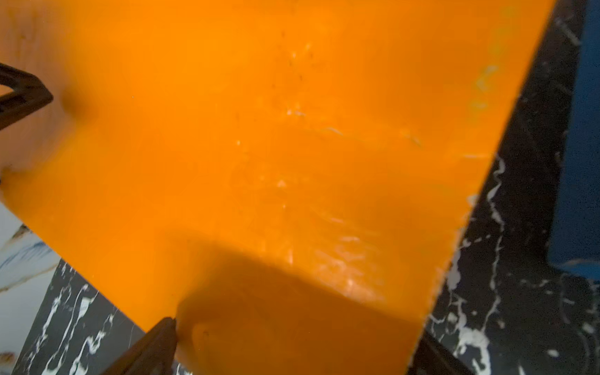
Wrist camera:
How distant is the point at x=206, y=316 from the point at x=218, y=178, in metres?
Estimated: 0.049 metres.
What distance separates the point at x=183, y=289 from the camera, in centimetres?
Depth: 8.9 centimetres.
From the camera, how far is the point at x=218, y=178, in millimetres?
Somewhere near 81 millimetres.
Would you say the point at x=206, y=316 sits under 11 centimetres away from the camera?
yes
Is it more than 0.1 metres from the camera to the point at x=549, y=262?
yes
